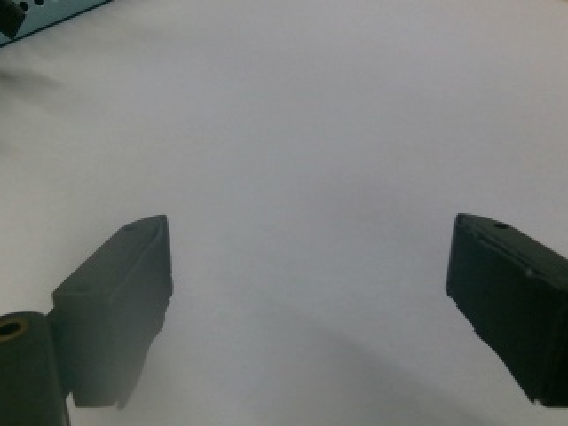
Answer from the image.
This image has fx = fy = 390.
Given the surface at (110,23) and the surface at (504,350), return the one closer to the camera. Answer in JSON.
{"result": "surface at (504,350)"}

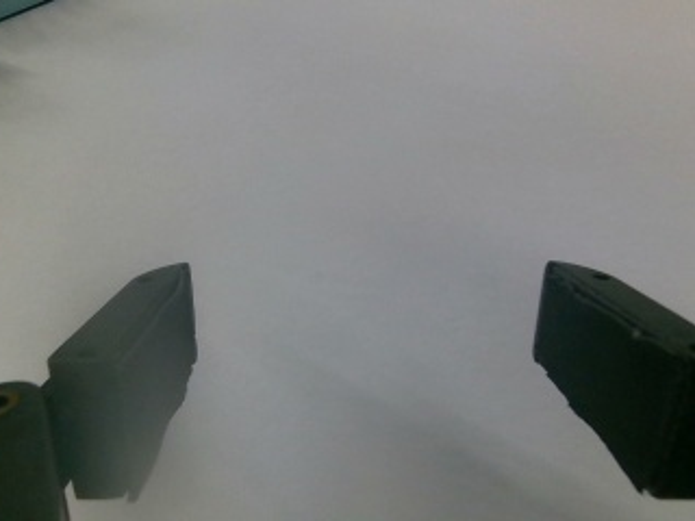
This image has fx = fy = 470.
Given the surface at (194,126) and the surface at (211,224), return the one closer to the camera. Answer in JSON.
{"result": "surface at (211,224)"}

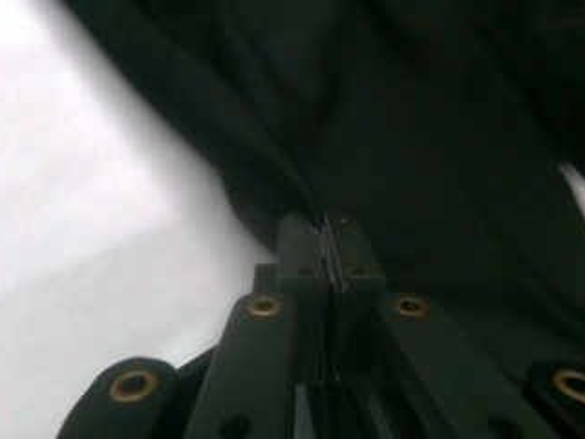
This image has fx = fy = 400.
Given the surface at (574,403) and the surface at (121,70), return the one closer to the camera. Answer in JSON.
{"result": "surface at (574,403)"}

